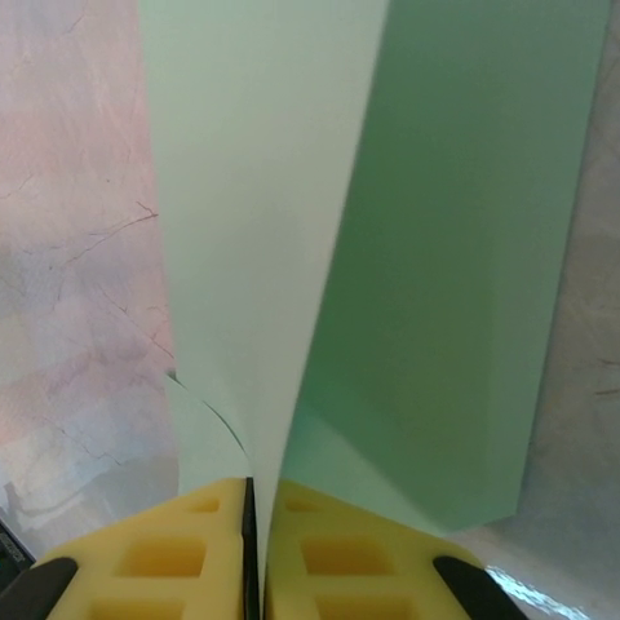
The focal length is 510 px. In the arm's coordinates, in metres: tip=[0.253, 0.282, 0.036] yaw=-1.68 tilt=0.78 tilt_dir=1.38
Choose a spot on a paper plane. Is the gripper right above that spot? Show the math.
Paper plane: at (252, 194)
Where the gripper would land: (334, 442)
Offset right in the image: about -0.025 m
Offset up in the image: about 0.051 m
Image right, in the arm's axes = (cos(yaw), sin(yaw)) = (cos(-1.68), sin(-1.68)) = (-0.109, -0.994)
Image up, in the arm's axes = (-sin(yaw), cos(yaw)) = (0.994, -0.109)
Move = offset right * image right + offset up * image up = -0.025 * (-0.109, -0.994) + 0.051 * (0.994, -0.109) = (0.053, 0.019) m
Target = tip + move = (0.253, 0.282) + (0.053, 0.019) = (0.306, 0.301) m
Length of the move = sqrt(0.053^2 + 0.019^2) = 0.056 m
Lined up (within 0.02 m)? 0.056 >= 0.02, so no
